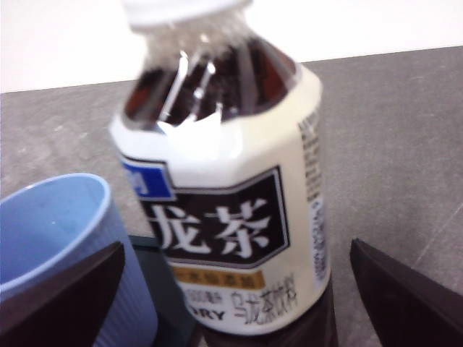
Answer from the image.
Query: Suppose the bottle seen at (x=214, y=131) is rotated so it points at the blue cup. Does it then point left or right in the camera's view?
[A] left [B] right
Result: [A]
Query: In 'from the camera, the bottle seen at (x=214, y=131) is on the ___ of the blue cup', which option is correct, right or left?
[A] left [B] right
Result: [B]
